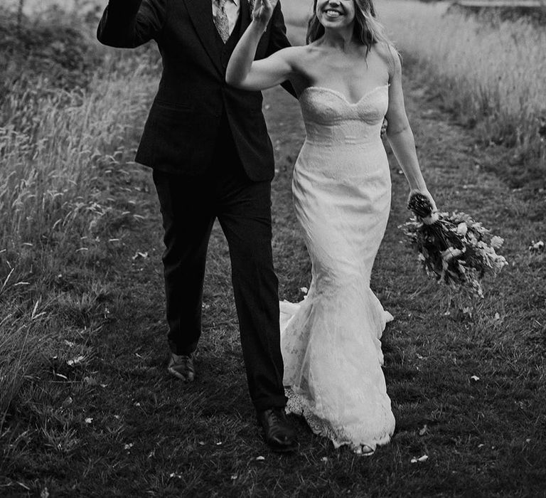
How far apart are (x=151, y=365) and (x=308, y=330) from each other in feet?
3.47

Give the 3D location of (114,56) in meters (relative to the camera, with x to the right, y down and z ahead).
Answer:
(-2.36, -2.86, 12.12)

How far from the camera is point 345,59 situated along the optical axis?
4258 mm

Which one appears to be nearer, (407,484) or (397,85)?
(407,484)

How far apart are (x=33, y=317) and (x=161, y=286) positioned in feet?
4.87

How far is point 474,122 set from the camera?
1098 cm

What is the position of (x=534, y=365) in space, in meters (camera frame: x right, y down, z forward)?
(1.56, 0.69, 4.85)

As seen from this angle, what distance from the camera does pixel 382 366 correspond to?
4895mm

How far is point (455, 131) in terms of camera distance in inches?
430

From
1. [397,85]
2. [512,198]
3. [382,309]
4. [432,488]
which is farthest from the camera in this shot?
[512,198]

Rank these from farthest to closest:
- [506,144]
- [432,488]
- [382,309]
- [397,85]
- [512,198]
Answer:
[506,144]
[512,198]
[382,309]
[397,85]
[432,488]

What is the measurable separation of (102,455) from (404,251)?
12.0 ft

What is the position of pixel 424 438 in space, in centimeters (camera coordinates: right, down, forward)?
(76, 94, 406)

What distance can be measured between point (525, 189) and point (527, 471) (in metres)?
4.97

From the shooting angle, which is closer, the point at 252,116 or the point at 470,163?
the point at 252,116

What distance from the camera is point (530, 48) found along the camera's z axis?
12.0 metres

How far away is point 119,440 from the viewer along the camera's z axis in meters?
3.99

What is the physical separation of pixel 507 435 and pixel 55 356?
2507 millimetres

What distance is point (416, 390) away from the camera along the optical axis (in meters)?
4.57

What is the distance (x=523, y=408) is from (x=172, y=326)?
198 centimetres

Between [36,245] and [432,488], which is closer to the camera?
[432,488]

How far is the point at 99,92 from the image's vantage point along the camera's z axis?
32.2ft

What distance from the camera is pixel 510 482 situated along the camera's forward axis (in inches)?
144
